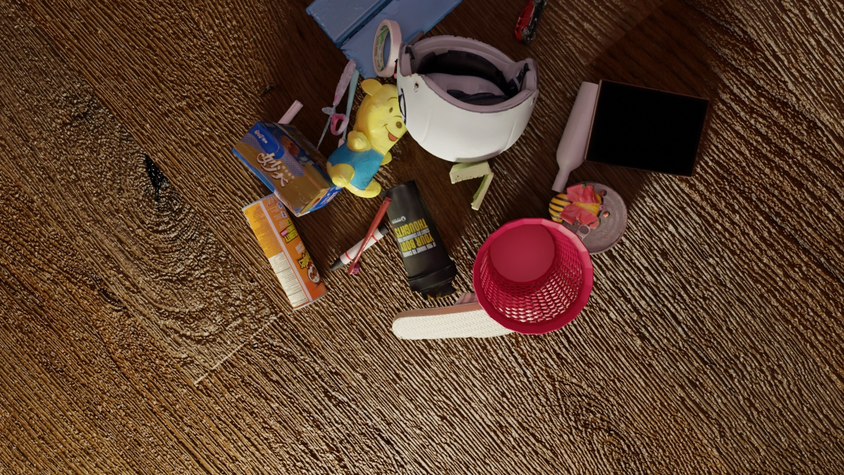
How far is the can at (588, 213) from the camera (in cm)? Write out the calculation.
Edges: (566, 187), (621, 237)
True size across the line of sight: about 13.6 cm
Size in pixels = sqrt((621 - 566)^2 + (237 - 187)^2) = 74 px
Focal length: about 610 px
Distance = focal length * true size / size in pixels = 610 * 13.6 / 74 = 112.1 cm
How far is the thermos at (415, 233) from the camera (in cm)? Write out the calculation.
Edges: (401, 183), (439, 297)
True size across the line of sight: about 22.3 cm
Size in pixels = sqrt((439 - 401)^2 + (297 - 183)^2) = 120 px
Distance = focal length * true size / size in pixels = 610 * 22.3 / 120 = 113.4 cm
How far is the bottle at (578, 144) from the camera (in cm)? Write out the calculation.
Edges: (585, 81), (561, 192)
True size across the line of sight: about 20.3 cm
Size in pixels = sqrt((585 - 561)^2 + (192 - 81)^2) = 114 px
Distance = focal length * true size / size in pixels = 610 * 20.3 / 114 = 108.6 cm
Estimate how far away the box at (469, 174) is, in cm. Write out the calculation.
Edges: (475, 162), (475, 210)
True size across the line of sight: about 8.3 cm
Size in pixels = 210 - 162 = 48 px
Distance = focal length * true size / size in pixels = 610 * 8.3 / 48 = 105.5 cm
